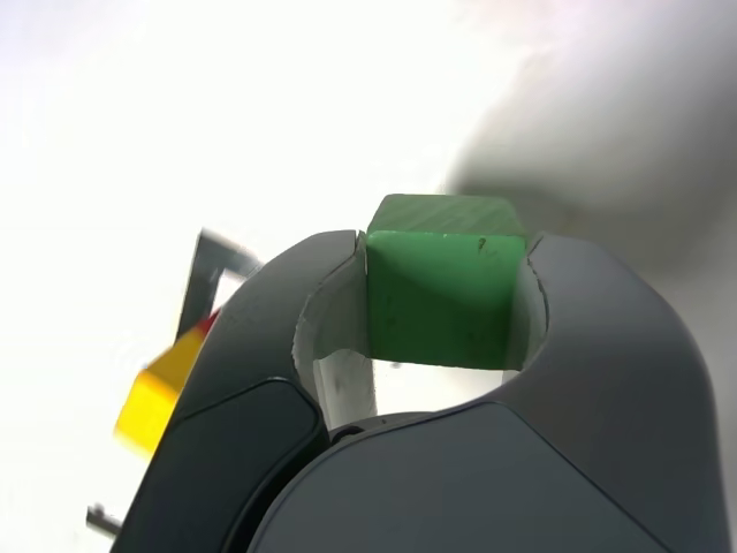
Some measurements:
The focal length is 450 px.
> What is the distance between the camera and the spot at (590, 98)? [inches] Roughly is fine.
7 inches
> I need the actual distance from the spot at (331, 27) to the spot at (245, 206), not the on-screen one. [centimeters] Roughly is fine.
10 centimeters
